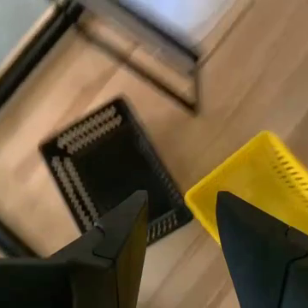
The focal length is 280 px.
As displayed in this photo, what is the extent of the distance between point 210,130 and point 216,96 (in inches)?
1.79

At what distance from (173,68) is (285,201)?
21.9cm

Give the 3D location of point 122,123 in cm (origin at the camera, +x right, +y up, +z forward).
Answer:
(-3.9, 3.8, 35.3)

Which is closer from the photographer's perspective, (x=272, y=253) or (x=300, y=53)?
(x=272, y=253)

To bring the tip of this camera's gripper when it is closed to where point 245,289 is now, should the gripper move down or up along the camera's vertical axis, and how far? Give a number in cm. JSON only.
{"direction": "down", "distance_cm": 1.9}

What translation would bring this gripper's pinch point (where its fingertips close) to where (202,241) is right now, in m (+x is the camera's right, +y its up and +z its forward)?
(0.046, -0.087, 0.227)

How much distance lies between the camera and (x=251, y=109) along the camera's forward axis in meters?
0.348

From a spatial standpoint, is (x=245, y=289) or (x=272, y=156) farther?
(x=272, y=156)

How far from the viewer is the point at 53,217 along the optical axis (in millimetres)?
359

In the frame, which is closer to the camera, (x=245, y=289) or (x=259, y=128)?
(x=245, y=289)

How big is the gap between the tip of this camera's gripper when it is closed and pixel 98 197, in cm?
25.8

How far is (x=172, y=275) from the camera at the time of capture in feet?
1.099

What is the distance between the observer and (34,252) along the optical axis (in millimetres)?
354

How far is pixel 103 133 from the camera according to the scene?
0.353m

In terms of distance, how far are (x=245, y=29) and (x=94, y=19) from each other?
0.205 metres

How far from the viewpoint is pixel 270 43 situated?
0.355 metres

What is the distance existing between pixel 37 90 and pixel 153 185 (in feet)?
0.674

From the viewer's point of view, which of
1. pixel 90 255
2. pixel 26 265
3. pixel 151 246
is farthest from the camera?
pixel 151 246

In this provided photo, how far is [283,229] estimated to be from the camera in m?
0.072

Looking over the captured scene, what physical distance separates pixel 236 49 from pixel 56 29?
244mm

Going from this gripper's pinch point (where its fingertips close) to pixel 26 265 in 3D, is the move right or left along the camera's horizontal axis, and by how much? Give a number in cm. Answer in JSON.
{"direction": "left", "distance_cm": 2.9}

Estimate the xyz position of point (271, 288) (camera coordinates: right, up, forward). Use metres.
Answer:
(0.028, -0.032, 0.065)

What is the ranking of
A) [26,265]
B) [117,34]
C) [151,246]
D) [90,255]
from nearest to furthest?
[26,265]
[90,255]
[151,246]
[117,34]

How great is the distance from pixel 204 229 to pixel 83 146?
7.20 inches

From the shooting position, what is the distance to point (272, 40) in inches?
14.00

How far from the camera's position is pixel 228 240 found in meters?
0.090

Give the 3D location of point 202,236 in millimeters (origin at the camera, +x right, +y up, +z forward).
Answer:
(59, -101, 336)
